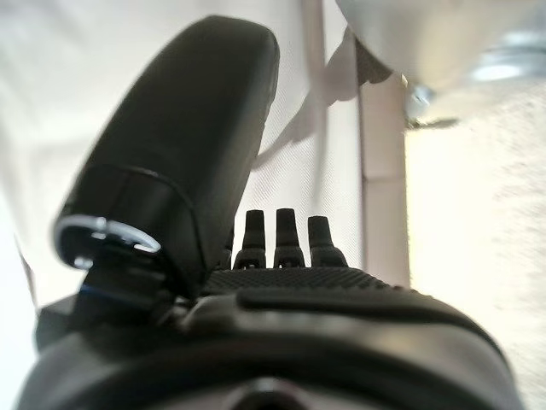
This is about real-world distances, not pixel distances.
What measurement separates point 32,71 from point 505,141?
29.48 inches

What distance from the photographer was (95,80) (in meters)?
0.316

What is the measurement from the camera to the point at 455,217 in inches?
19.39

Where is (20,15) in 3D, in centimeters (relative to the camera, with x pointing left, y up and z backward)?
(30.2, 24.5, -32.9)

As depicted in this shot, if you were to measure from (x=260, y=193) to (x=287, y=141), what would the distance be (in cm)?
7.5

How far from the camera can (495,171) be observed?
45.5 centimetres

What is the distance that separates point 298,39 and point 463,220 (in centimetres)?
45.2

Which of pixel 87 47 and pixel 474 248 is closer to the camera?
pixel 87 47

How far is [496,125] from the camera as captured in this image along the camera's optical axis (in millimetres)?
445

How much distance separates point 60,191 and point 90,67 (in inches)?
7.16

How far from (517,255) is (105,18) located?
0.737 m

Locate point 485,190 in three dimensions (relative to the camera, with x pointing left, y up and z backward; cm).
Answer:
(-42.3, 2.4, -46.6)

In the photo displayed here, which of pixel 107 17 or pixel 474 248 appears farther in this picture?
pixel 474 248

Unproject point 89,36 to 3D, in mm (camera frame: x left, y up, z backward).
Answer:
(194, 198, -306)

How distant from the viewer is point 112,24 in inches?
11.55

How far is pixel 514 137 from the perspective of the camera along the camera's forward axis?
436 millimetres

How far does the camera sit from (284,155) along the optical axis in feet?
1.071

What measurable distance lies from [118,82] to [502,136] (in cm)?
61.1

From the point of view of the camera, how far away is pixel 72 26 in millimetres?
310

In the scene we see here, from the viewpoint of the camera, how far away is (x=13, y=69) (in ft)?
1.166

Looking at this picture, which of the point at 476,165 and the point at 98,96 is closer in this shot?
the point at 98,96
